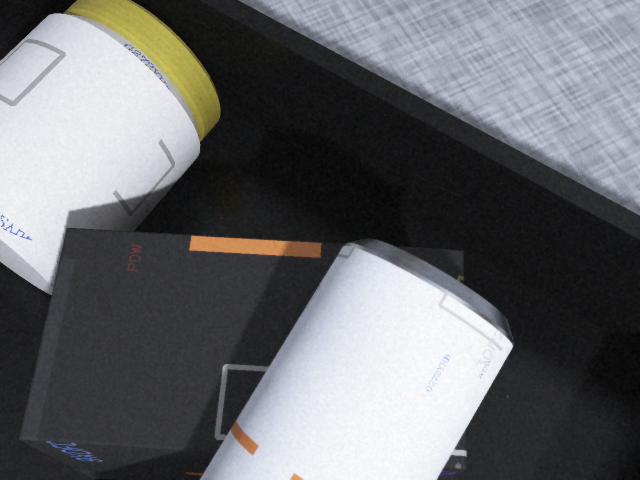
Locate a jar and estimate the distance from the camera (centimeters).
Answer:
(93, 128), 27.3 centimeters

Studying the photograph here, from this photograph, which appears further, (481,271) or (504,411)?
(481,271)

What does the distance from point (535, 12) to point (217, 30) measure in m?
0.174

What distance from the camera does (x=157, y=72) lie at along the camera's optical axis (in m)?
0.288

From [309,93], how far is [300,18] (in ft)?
0.330

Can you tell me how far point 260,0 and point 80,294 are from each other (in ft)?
0.700

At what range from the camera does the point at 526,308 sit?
321mm

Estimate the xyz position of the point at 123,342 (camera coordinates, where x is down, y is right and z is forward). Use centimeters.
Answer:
(3.1, -6.0, 23.4)

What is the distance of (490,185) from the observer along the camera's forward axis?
282 mm

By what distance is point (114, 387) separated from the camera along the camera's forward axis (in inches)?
8.98

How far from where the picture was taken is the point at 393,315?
7.32 inches

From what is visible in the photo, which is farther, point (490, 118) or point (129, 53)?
point (490, 118)

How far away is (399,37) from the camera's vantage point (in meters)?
0.385

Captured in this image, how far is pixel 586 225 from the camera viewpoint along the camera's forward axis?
0.873 ft

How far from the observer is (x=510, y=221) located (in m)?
0.293

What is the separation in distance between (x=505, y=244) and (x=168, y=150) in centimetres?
13.8

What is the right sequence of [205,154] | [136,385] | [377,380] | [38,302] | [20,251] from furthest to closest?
[205,154] → [38,302] → [20,251] → [136,385] → [377,380]

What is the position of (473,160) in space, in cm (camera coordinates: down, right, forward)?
(-2.8, 5.5, 27.5)
